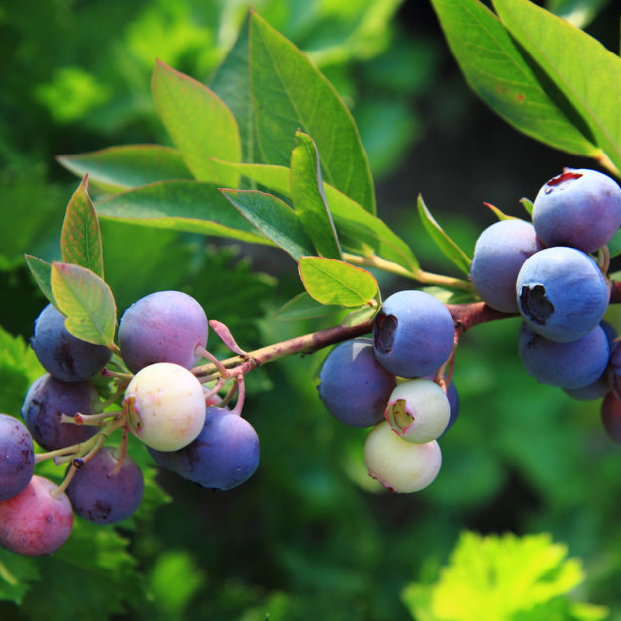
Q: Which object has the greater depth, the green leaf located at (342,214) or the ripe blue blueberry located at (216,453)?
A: green leaf
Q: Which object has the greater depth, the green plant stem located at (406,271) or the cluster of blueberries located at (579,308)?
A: green plant stem
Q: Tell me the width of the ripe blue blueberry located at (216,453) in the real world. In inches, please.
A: 0.5
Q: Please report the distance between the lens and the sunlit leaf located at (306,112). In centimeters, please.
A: 17.5
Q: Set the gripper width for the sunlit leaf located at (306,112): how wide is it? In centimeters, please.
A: 2.1
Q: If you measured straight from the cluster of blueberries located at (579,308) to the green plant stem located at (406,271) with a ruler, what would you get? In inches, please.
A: 1.5
